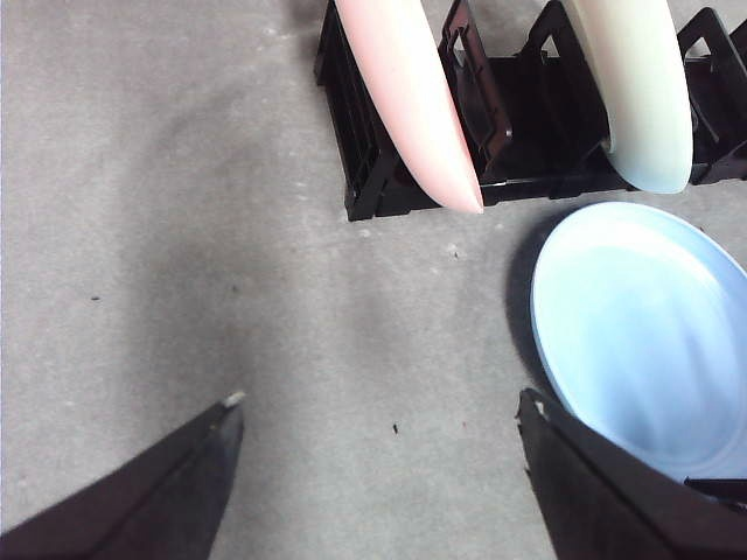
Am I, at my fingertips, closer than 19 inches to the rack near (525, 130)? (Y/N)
Y
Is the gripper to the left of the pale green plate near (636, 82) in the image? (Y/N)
Y
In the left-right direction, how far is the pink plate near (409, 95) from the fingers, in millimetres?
Maybe 11 millimetres right.
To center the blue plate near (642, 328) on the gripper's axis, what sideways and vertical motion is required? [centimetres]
Shift 18.4 centimetres right and 9.3 centimetres down.
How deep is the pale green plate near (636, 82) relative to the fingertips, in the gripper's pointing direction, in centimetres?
I'd say 18.0 centimetres.
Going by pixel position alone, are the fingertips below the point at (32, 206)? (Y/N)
Y.
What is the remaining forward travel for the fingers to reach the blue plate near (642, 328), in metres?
0.238 metres or so.
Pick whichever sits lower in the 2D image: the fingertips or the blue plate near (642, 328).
The fingertips are lower in the 2D image.
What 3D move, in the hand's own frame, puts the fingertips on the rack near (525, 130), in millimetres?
Move the gripper 104 millimetres right, 38 millimetres up and 299 millimetres forward.
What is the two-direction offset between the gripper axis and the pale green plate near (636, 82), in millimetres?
Go 126 millimetres right and 71 millimetres up.
